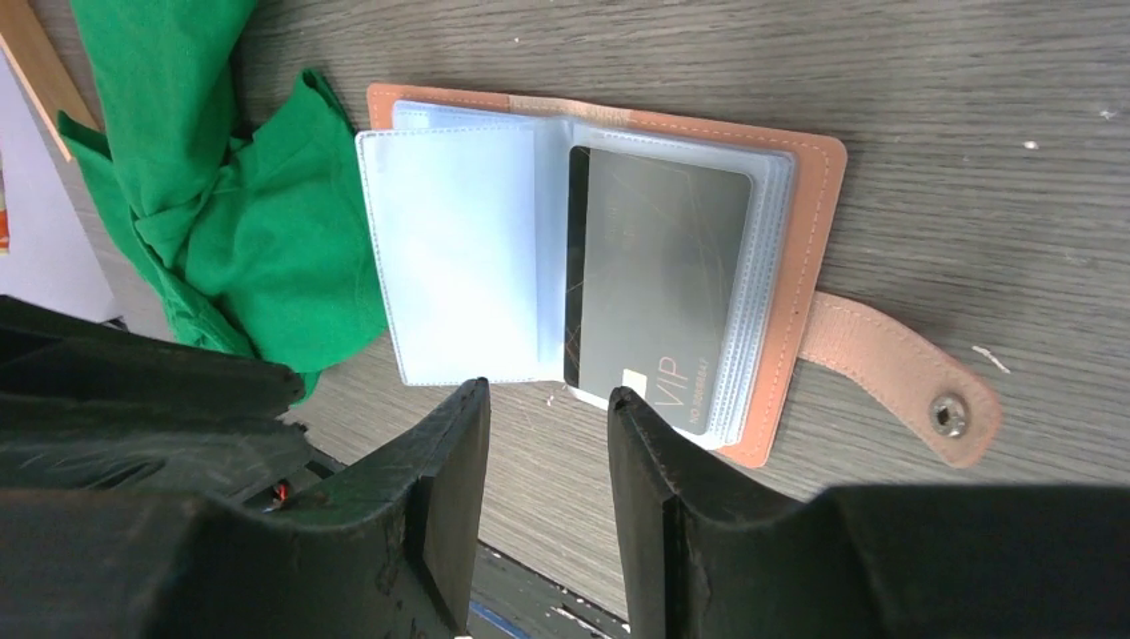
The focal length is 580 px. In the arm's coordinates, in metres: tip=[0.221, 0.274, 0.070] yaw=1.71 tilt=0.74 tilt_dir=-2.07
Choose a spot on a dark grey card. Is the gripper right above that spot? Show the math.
Dark grey card: at (658, 280)
Spot straight below the gripper: (638, 328)
Gap right in the picture ≈ 0.005 m
Gap up in the picture ≈ 0.016 m
Picture right, in the arm's axes = (cos(yaw), sin(yaw)) = (cos(1.71), sin(1.71)) = (-0.139, 0.990)
Picture up, in the arm's axes = (-sin(yaw), cos(yaw)) = (-0.990, -0.139)
Move = gap right × picture right + gap up × picture up = 0.005 × (-0.139, 0.990) + 0.016 × (-0.990, -0.139) = (-0.017, 0.003) m
Goal = tip + move = (0.221, 0.274) + (-0.017, 0.003) = (0.204, 0.277) m
Length of the move = √((-0.017)² + 0.003²) = 0.017 m
Lined up (within 0.02 m)? 0.017 < 0.02, so yes
